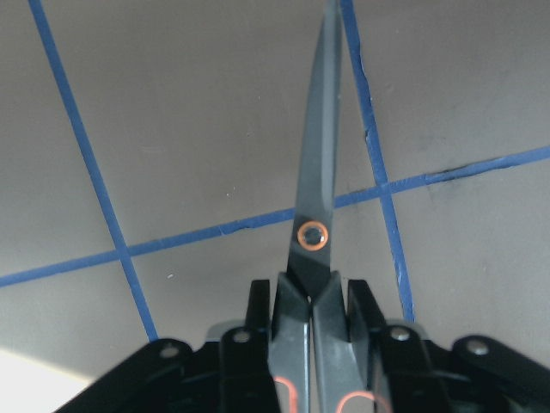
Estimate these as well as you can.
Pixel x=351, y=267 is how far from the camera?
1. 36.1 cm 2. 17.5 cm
1
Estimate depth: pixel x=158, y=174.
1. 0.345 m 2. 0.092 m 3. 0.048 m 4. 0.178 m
1
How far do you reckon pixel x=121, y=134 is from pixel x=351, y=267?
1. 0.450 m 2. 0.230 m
2
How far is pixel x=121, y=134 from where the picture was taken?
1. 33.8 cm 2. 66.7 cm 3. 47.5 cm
1
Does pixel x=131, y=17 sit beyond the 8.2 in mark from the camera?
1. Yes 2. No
1
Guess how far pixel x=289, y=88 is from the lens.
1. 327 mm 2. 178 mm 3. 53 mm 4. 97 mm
1
